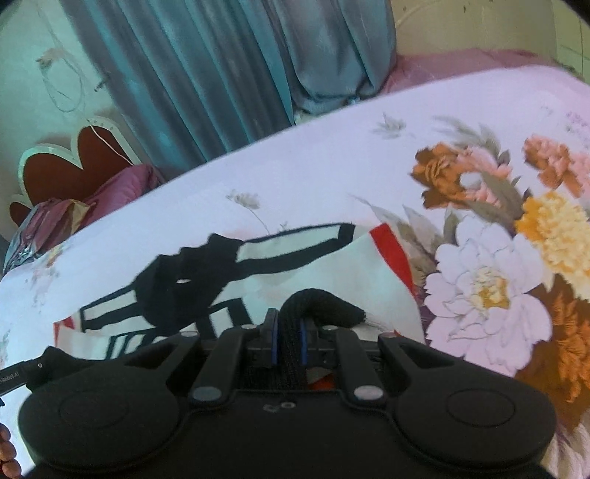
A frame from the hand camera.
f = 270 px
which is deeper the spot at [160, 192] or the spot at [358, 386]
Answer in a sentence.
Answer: It's the spot at [160, 192].
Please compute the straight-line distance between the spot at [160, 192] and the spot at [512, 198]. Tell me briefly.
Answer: Just about 52.5 cm.
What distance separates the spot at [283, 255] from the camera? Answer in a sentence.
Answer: It's about 26.0 cm away.
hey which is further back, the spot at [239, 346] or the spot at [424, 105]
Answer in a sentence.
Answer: The spot at [424, 105] is further away.
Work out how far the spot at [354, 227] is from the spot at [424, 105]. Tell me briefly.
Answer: Approximately 27.2 cm.
